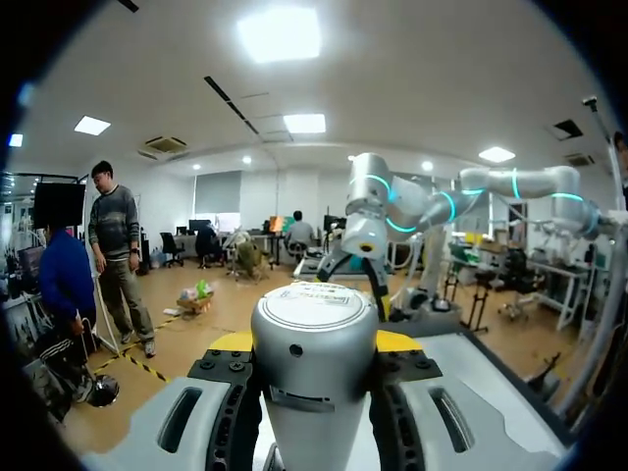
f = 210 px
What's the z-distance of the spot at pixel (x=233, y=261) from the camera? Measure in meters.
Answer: 3.80
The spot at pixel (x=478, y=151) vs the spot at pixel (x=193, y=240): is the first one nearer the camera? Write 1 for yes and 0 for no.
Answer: 1
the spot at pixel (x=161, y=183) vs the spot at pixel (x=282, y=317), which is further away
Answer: spot at pixel (x=161, y=183)
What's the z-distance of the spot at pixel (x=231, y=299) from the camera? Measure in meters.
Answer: 2.67
